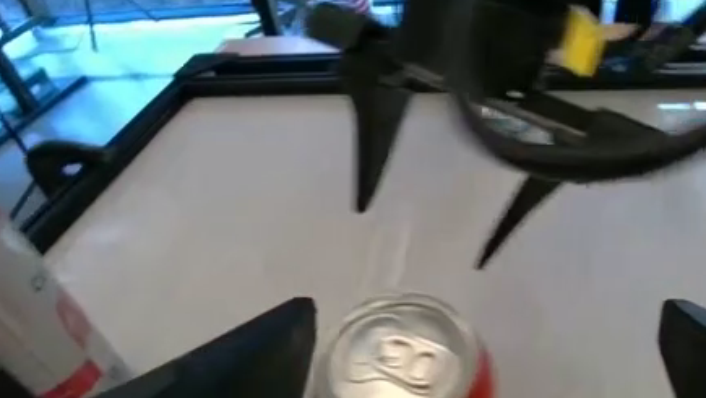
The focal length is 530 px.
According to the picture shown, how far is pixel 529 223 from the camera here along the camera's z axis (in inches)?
15.13

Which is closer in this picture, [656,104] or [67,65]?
[656,104]

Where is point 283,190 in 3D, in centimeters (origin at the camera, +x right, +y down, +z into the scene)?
(-5.9, -0.6, 46.8)

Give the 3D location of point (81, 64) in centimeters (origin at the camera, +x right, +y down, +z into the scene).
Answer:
(-141.0, -70.2, 301.2)

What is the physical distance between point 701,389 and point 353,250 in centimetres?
31.8

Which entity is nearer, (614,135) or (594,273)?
(614,135)

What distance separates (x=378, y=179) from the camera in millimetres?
291

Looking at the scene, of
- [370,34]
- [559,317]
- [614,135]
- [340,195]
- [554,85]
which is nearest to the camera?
[614,135]

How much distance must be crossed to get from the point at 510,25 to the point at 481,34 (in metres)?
0.012

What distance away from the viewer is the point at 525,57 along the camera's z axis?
0.194m

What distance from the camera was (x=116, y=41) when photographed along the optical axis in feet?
10.536

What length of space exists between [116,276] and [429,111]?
31.8 cm

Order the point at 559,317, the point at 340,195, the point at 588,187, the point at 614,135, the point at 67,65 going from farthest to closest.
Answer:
the point at 67,65
the point at 340,195
the point at 588,187
the point at 559,317
the point at 614,135

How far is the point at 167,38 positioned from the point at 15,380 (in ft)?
10.585

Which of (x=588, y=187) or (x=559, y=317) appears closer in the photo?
(x=559, y=317)

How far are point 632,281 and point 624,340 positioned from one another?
5.0 centimetres

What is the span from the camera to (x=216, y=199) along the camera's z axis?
475mm

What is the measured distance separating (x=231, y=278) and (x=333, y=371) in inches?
9.63

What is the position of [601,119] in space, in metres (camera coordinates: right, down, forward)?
(0.115, -0.037, 0.234)

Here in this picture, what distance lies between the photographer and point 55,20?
134.91 inches

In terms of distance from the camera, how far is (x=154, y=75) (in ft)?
9.062

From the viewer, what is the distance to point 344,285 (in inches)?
14.45

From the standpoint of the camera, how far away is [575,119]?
0.238 metres
